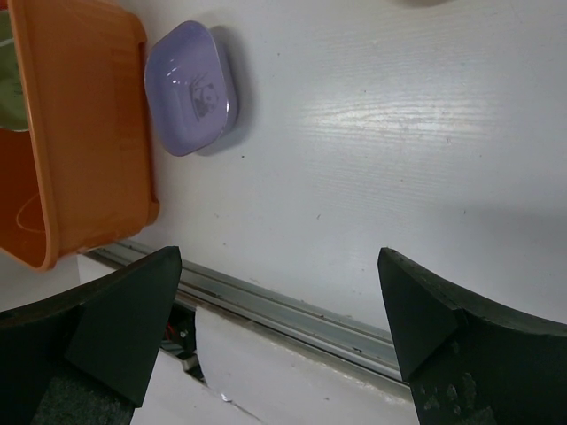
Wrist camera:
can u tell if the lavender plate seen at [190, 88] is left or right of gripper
left
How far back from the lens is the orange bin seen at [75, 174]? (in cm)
43.0
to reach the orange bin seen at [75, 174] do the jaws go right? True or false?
False.
